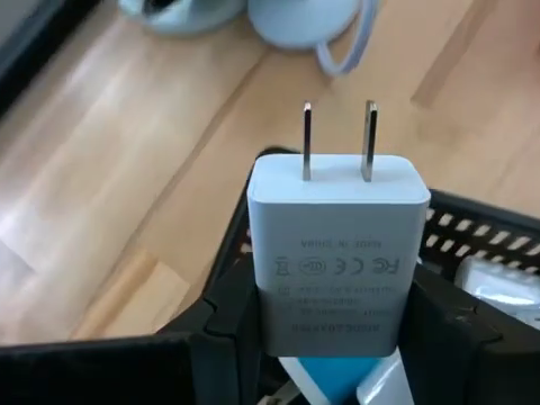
If I'm looking through this camera, how far away is the point at (378, 86)?
Answer: 19.8 centimeters.
How far back from the lens is the point at (525, 178)?
Answer: 16.6 centimeters.
Find the depth of the point at (435, 69).
Answer: 19.3 centimeters.
Less than 42 centimeters from the camera: is that where the point at (159, 208) is?
Answer: Yes.
